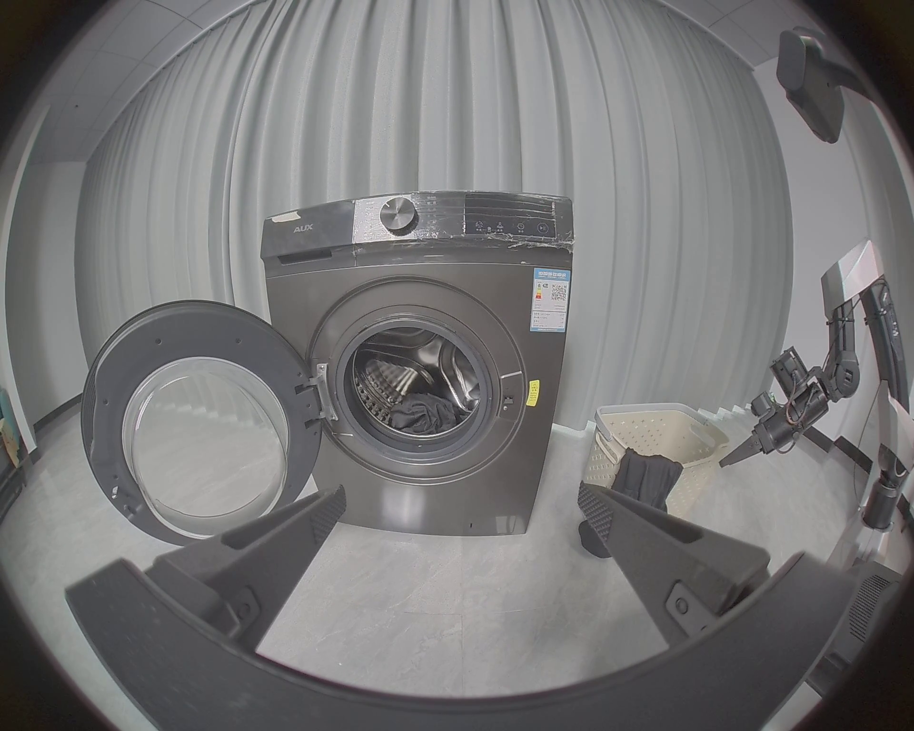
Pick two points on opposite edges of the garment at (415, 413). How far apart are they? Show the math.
Real size ≈ 17.4 cm
Endpoints: (390, 412), (455, 416)
Size in pixels = √((455 - 390)² + (416 - 412)²) = 65 px
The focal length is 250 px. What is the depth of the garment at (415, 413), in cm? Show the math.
Distance = focal length · real size / size in pixels = 250 · 17.4 / 65 = 66.9 cm
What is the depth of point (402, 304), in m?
0.434
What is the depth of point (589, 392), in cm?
105.2
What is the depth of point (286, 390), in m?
0.404
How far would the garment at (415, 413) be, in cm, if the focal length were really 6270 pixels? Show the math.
Distance = focal length · real size / size in pixels = 6270 · 17.4 / 65 = 1678.4 cm
